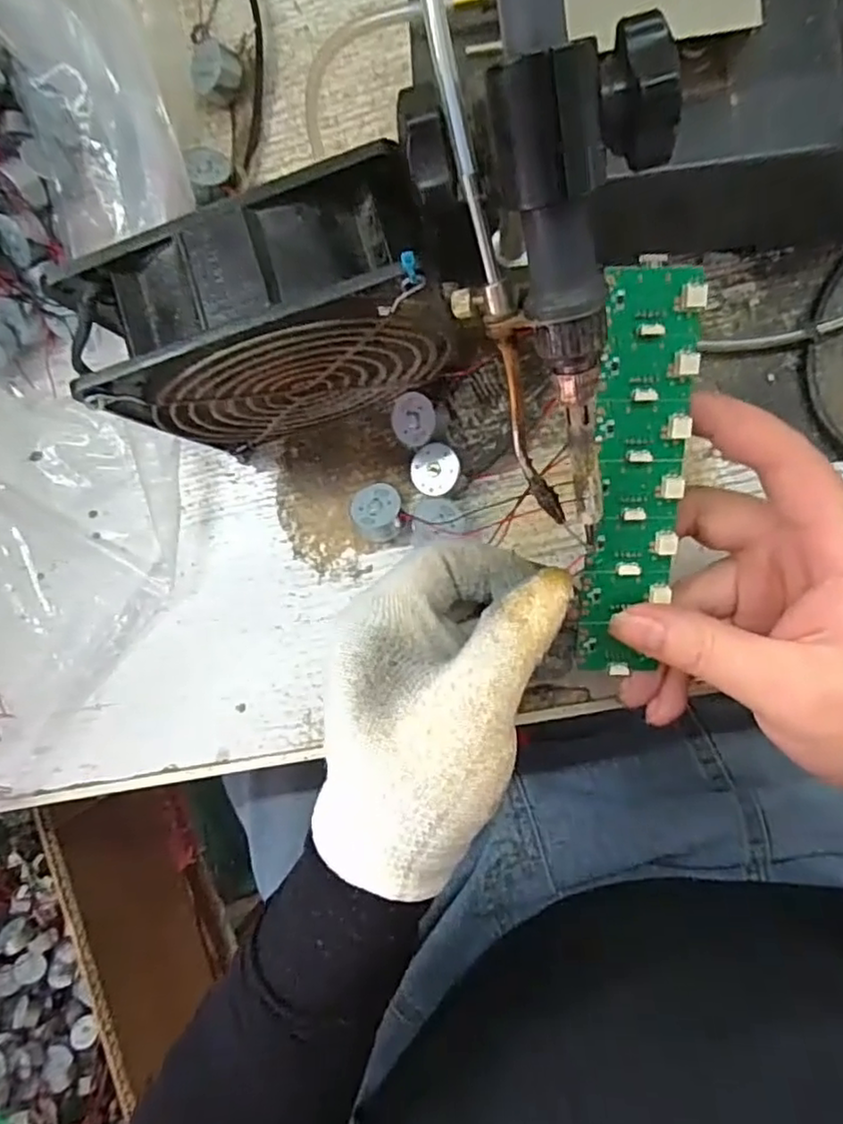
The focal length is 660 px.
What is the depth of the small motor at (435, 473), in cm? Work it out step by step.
Edges: (435, 442), (435, 497)
True size ≈ 2.5 cm
Apparent size = 497 - 442 = 55 px
Depth = focal length × true size / apparent size = 660 × 2.5 / 55 = 30.0 cm
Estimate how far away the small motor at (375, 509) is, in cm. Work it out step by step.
Edges: (377, 483), (377, 543)
True size ≈ 2.8 cm
Apparent size = 543 - 483 = 60 px
Depth = focal length × true size / apparent size = 660 × 2.8 / 60 = 30.8 cm
